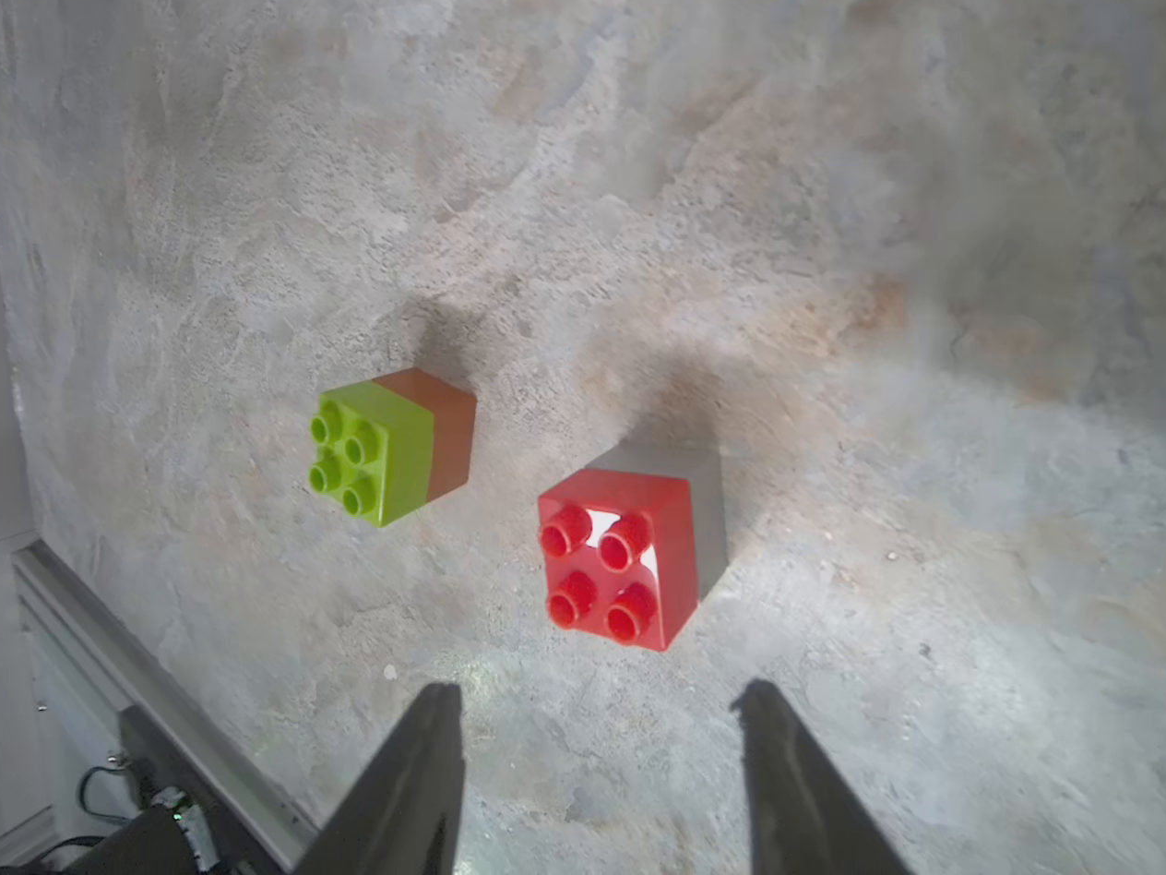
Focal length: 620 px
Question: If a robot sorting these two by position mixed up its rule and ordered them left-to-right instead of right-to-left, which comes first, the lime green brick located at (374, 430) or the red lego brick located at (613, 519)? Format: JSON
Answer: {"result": "the lime green brick"}

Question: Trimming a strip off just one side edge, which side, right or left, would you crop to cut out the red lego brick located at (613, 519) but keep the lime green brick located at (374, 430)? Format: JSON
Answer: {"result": "right"}

